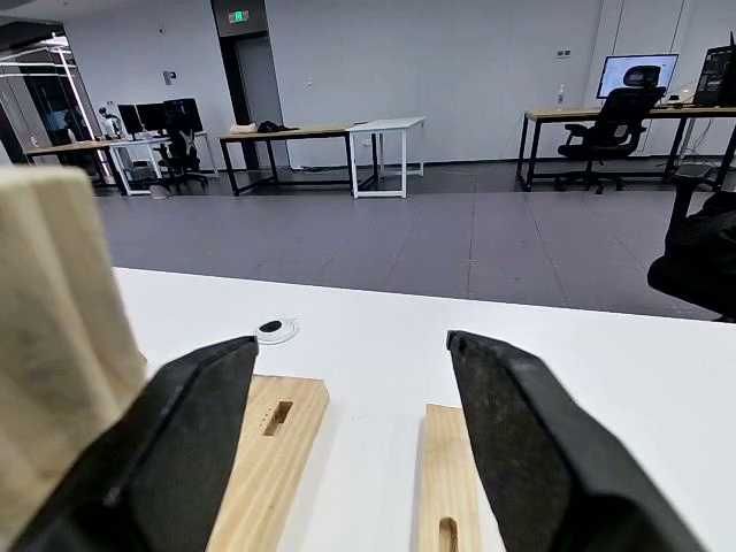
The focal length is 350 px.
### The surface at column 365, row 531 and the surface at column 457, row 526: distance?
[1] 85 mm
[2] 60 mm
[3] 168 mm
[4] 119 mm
[2] 60 mm

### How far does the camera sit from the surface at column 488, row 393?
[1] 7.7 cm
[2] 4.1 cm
[1] 7.7 cm

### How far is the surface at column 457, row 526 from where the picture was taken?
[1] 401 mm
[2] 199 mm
[2] 199 mm

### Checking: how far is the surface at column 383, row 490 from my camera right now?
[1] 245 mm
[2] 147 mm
[1] 245 mm

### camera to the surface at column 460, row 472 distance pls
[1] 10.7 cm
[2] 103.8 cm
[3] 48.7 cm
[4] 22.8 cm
[4] 22.8 cm

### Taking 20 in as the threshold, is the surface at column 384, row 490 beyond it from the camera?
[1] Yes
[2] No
[2] No

